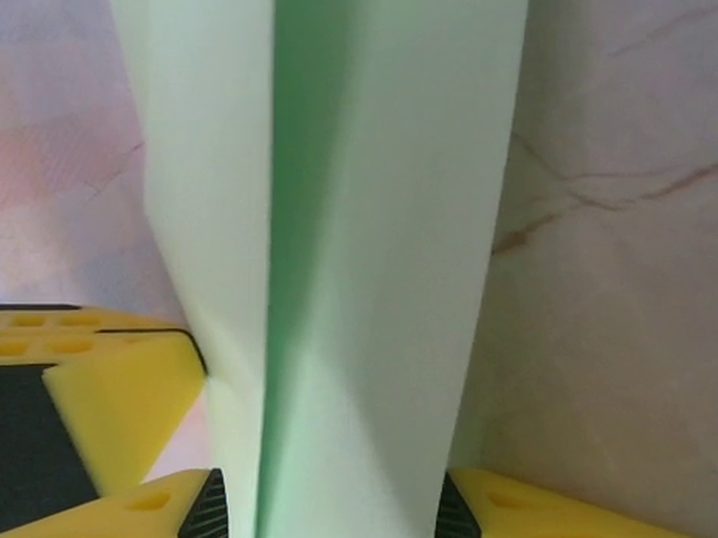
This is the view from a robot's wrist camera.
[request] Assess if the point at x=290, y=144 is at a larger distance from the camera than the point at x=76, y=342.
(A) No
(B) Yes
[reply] A
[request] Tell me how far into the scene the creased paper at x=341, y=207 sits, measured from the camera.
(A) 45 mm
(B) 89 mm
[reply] B
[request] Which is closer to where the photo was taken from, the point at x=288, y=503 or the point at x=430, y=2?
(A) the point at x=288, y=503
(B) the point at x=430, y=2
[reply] B
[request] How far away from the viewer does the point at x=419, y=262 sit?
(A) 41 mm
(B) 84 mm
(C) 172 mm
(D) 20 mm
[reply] B
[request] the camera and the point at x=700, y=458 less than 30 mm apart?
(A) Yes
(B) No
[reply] B
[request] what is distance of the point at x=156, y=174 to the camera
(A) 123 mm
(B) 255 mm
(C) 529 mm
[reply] A
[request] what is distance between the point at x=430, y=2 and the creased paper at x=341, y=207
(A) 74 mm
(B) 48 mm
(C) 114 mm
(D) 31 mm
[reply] D
